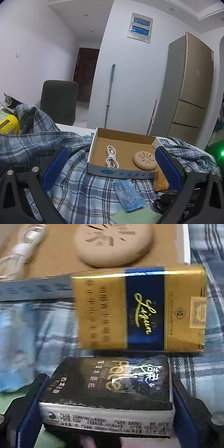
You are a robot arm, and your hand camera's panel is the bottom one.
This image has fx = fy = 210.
Seen from the camera, pixel 76,370 lies at a depth of 11.8 cm.
From the viewpoint, the dark tissue pack at 109,389 is farther than pixel 7,412 by approximately 2.0 cm.
The dark tissue pack at 109,389 and pixel 35,406 are 3.6 cm apart.
The depth of pixel 35,406 is 9.0 cm.
From pixel 7,412 to pixel 32,336 it is 11.0 cm.
The scene depth at pixel 32,336 is 18.1 cm.
